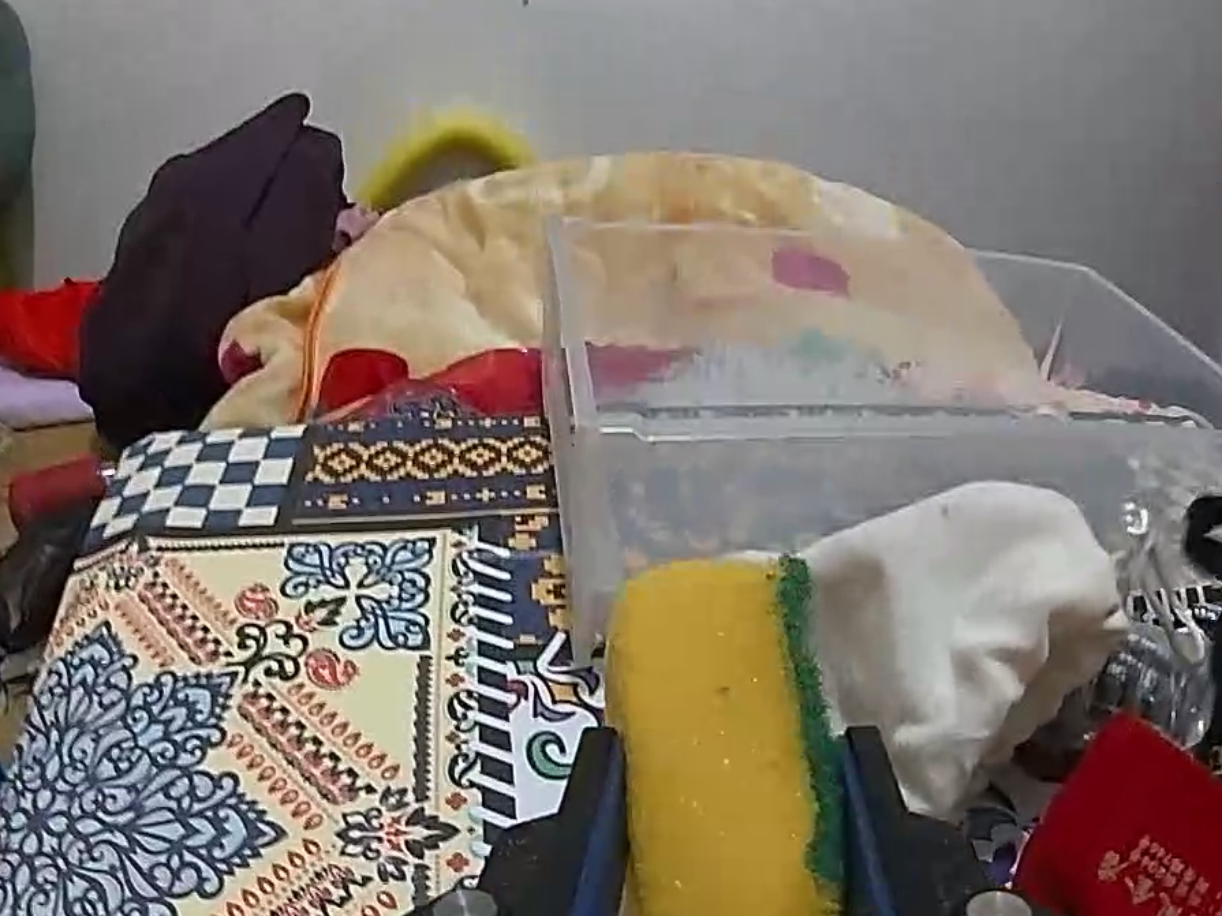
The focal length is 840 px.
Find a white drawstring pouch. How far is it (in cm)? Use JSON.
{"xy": [975, 617], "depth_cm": 16.9}
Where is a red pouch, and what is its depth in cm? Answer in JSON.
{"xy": [1194, 877], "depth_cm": 14.0}
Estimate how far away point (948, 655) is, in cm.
16.9
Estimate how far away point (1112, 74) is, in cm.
158.9
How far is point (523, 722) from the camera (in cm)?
21.3
